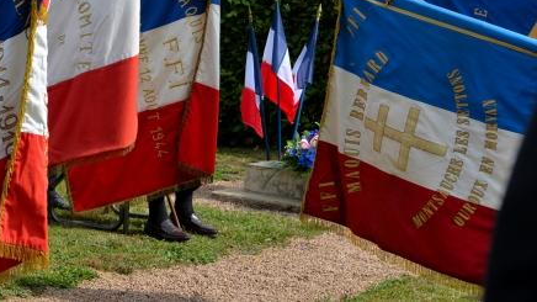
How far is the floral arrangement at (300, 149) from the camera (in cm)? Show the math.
Edge pixels: (305, 130), (304, 171)
Real size ≈ 32.5 cm
Size in pixels = √((305 − 304)² + (171 − 130)²) = 41 px
Focal length ≈ 1090 px
Distance = focal length × real size / size in pixels = 1090 × 32.5 / 41 = 864.0 cm
